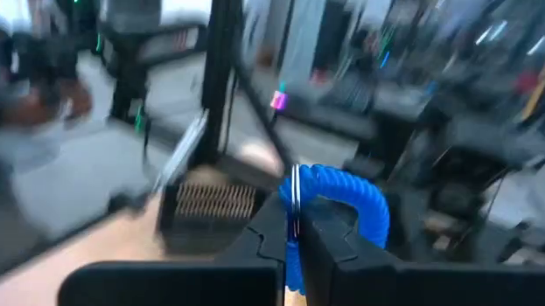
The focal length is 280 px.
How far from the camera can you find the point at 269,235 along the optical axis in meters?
0.070

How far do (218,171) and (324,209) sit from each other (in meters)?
0.470

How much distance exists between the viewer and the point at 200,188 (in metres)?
0.455

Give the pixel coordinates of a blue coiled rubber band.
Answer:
(341, 197)

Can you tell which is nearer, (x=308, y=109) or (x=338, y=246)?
(x=338, y=246)

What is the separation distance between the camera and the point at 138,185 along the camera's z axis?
1.550 ft

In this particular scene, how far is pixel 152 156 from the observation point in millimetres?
568

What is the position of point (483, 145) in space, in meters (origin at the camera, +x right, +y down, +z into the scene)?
(0.160, -0.006, 0.215)

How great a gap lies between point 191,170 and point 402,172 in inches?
15.26

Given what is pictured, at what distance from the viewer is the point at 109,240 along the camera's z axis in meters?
0.358

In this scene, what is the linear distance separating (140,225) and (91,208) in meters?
0.080

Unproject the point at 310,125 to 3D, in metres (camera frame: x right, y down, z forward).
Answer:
(0.109, -0.078, 0.806)

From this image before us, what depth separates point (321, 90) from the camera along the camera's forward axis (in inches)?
38.11

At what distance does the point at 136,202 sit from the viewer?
42.2 cm

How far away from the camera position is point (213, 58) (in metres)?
0.455

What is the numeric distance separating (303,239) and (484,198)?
0.726 feet

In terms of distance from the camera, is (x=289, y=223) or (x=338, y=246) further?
(x=289, y=223)
